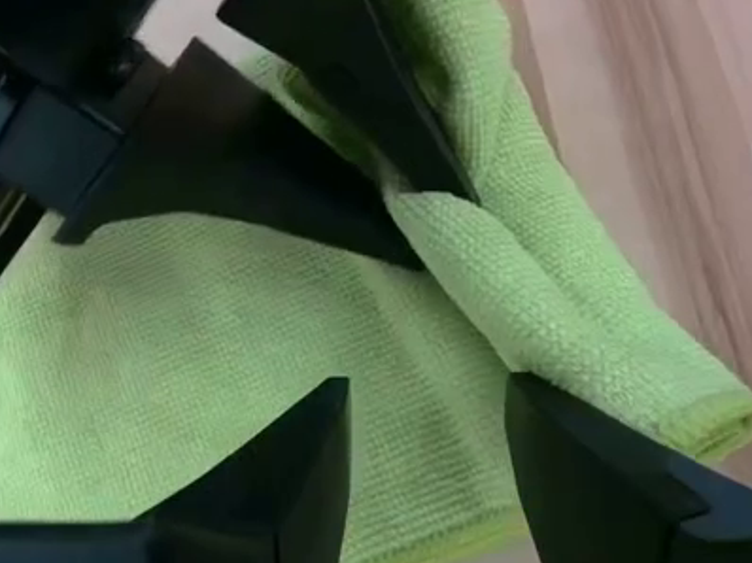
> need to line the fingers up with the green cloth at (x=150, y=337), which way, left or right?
Easy: left.
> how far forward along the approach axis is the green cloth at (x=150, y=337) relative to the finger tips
Looks like 2.4 in.
